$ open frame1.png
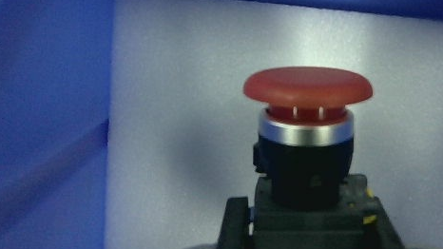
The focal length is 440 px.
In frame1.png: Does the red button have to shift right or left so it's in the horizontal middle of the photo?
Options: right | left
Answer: left
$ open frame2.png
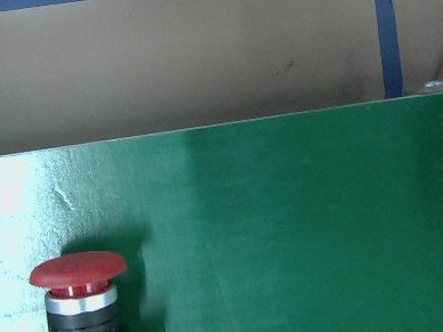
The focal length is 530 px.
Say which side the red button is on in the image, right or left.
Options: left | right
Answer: left
